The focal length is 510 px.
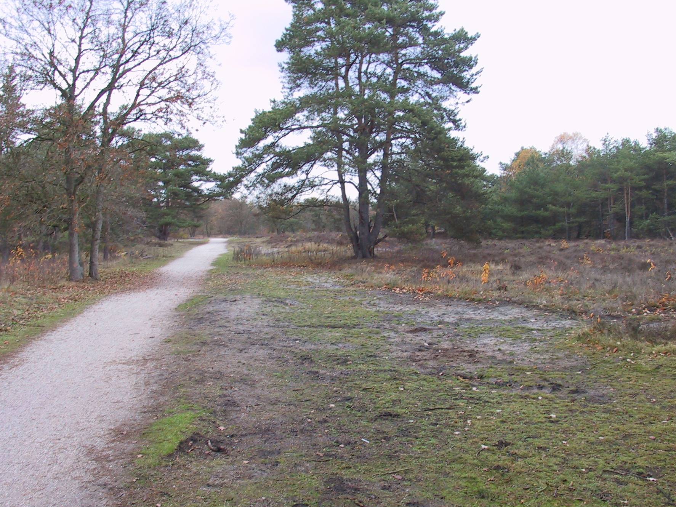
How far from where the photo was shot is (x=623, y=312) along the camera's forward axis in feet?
28.9

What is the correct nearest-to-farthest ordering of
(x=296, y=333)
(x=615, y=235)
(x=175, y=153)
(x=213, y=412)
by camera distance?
(x=213, y=412), (x=296, y=333), (x=175, y=153), (x=615, y=235)

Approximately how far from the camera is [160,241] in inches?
1852

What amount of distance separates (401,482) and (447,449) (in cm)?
64

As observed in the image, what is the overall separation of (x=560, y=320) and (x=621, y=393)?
12.7ft

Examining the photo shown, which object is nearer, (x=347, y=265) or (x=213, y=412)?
(x=213, y=412)

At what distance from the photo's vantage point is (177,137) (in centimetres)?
2012

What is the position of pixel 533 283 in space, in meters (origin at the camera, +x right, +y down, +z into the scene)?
(4.82, 0.75, 12.50)

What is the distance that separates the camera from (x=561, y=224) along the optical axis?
43.4m

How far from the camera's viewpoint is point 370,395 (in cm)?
541

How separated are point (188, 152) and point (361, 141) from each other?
1137 inches

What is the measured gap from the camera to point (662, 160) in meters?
39.2

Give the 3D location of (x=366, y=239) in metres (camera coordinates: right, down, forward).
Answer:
(1.33, -0.66, 23.90)

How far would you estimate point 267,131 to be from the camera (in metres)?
20.3

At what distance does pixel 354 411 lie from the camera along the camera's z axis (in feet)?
16.4

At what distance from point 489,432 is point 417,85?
19.5m

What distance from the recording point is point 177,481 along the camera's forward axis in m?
3.72

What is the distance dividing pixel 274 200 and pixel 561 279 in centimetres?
1250

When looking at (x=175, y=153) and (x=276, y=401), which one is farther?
(x=175, y=153)

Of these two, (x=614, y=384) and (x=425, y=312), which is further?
(x=425, y=312)

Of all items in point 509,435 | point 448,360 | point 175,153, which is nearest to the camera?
point 509,435

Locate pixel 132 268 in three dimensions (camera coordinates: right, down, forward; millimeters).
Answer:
(-9187, 670, 23303)

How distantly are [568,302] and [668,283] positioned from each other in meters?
2.63
